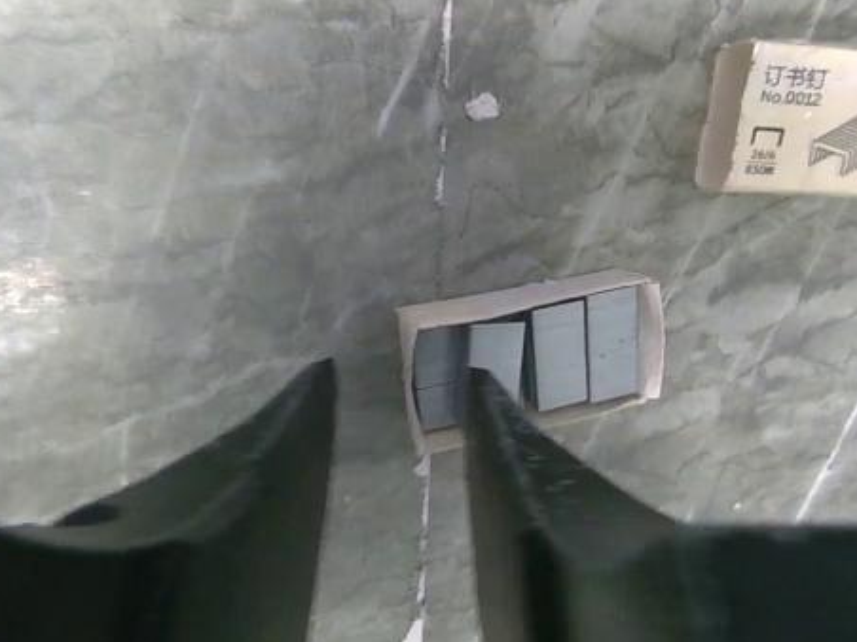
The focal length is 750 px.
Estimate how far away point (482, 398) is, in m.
0.123
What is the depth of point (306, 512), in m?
0.126
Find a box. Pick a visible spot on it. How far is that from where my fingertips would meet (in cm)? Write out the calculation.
Where the fingertips would meet: pixel (400, 381), depth ≈ 14.9 cm
Box: pixel (808, 118), depth ≈ 15.5 cm
Forward = object depth − fingertip depth = 15.5 − 14.9 = 0.6 cm
Right of the fingertips ≈ 8.6 cm
Down from the fingertips ≈ -5.4 cm
Straight-line distance = √(forward² + right² + down²) = √(0.6² + 8.6² + (-5.4)²) = 10.2 cm
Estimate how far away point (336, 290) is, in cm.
15.9
